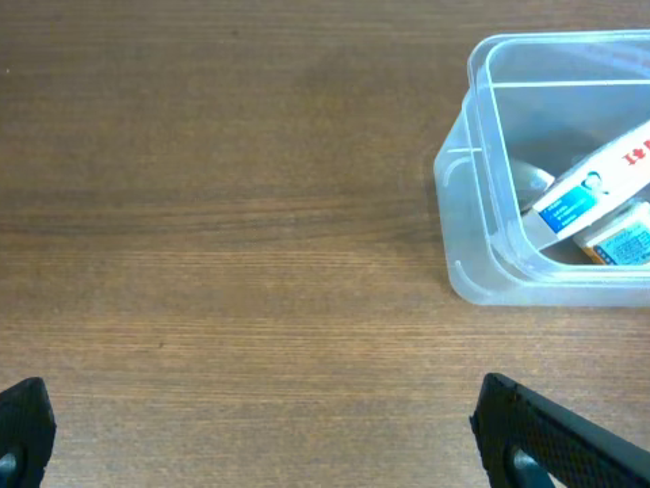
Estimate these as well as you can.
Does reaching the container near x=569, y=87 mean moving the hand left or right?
right
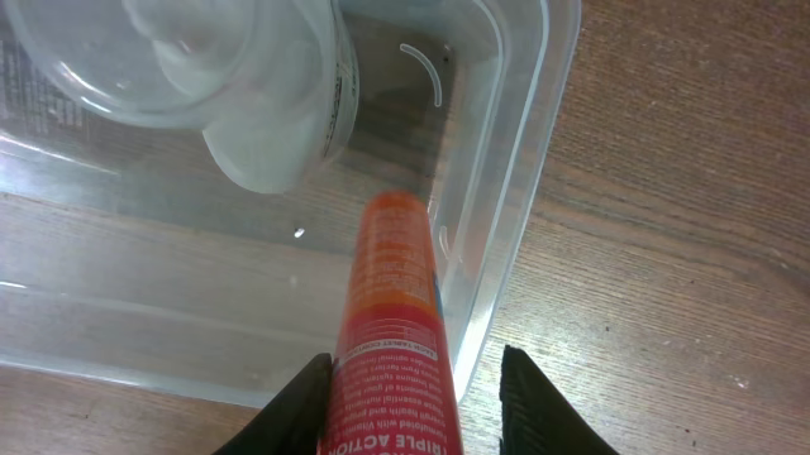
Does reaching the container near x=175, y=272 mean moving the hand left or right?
left
